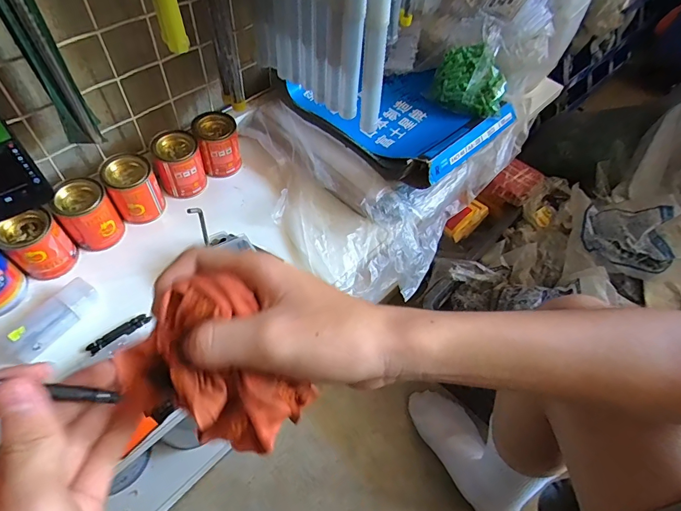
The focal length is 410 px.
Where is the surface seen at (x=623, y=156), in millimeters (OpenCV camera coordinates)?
(583, -204, 839)

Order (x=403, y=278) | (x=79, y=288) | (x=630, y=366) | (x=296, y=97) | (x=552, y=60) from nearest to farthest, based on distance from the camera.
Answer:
(x=630, y=366) < (x=79, y=288) < (x=403, y=278) < (x=296, y=97) < (x=552, y=60)

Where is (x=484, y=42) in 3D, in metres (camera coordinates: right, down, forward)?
(0.198, -0.294, 0.562)

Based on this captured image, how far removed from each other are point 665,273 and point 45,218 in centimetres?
90.2

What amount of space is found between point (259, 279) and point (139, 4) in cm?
38.6

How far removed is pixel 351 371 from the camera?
0.693 feet

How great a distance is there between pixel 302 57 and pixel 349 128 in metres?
0.114

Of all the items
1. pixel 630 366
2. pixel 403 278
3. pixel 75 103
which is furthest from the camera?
pixel 403 278

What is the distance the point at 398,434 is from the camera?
2.439 ft

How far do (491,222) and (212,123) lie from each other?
66.2 centimetres

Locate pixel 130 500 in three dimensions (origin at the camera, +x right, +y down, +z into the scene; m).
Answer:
(-0.312, 0.364, 0.606)

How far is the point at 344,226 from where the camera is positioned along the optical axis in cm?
52.8

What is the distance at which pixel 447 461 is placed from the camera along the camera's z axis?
2.235 feet

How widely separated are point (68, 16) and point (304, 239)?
335mm

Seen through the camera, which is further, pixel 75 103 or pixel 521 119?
pixel 521 119

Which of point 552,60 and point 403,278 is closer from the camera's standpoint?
point 403,278

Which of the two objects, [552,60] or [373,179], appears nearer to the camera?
[373,179]

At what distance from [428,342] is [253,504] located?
0.596 m

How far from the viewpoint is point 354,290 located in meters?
0.498

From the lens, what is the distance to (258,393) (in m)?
0.216

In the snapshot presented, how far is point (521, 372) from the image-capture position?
0.793ft

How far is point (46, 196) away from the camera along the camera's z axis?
42.5 centimetres

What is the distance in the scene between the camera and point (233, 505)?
2.152 feet
